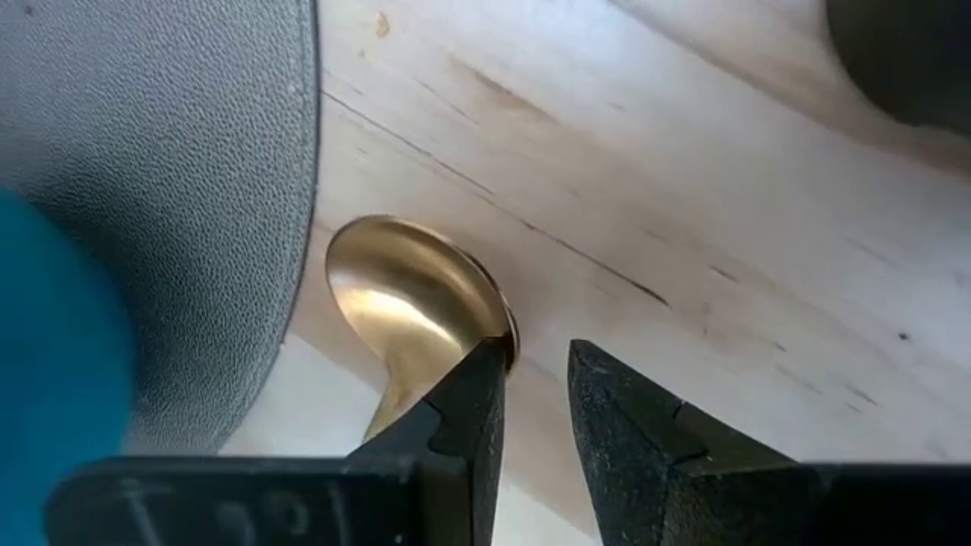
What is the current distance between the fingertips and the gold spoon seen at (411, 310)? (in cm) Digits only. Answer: 4
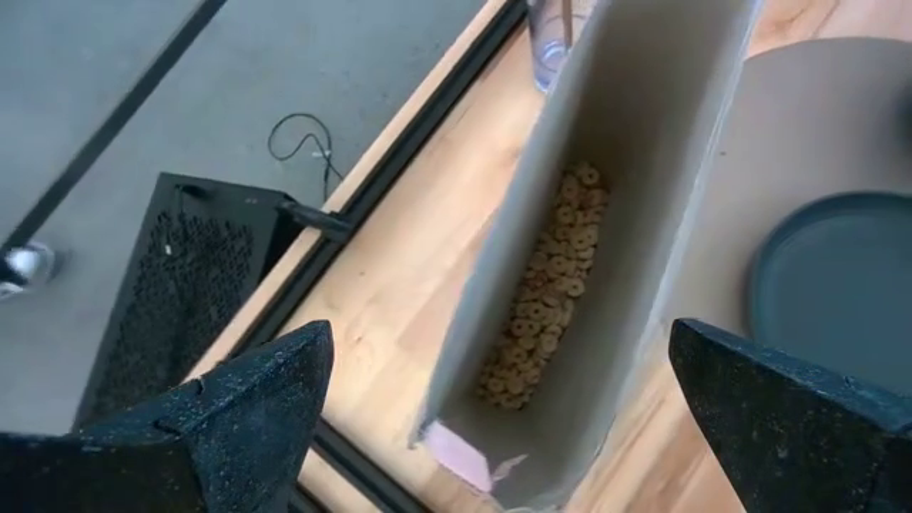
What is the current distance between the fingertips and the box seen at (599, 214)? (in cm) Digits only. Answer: 28
